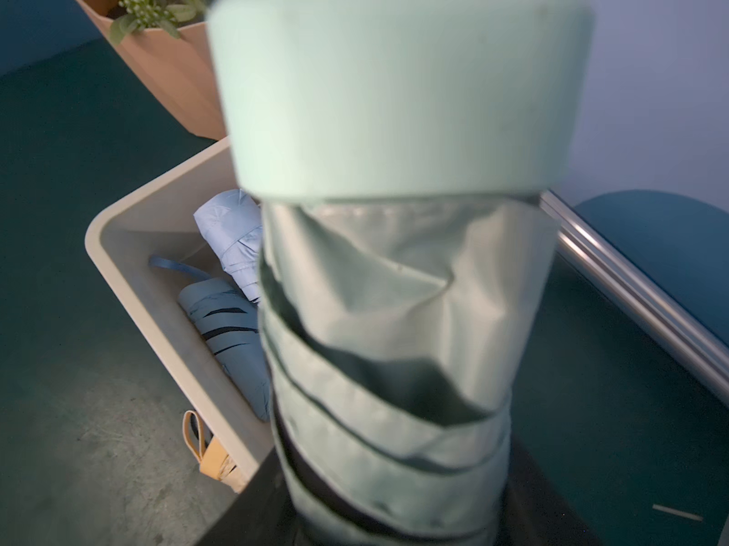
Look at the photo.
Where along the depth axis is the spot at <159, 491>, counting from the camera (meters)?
Somewhere near 0.351m.

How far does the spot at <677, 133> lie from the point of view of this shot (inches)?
That's 10.3in.

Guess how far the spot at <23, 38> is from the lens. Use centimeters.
It's about 50.8cm away.

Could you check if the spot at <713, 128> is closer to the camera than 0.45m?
yes

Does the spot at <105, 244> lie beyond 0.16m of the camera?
yes

